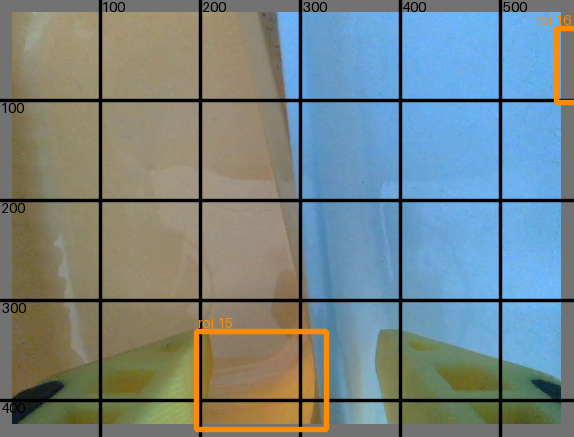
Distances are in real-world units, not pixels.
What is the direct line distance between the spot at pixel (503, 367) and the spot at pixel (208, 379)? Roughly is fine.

Around 7 centimetres.

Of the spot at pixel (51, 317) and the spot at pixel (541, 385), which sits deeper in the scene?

The spot at pixel (51, 317).

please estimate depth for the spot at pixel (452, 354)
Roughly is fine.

Around 7 centimetres.

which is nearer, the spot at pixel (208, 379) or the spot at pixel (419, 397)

The spot at pixel (419, 397).

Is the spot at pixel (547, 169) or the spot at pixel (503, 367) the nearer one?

The spot at pixel (503, 367).

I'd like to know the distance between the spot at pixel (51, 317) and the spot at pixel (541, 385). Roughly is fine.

Around 20 centimetres.

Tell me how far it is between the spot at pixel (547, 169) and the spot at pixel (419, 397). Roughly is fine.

Around 10 centimetres.

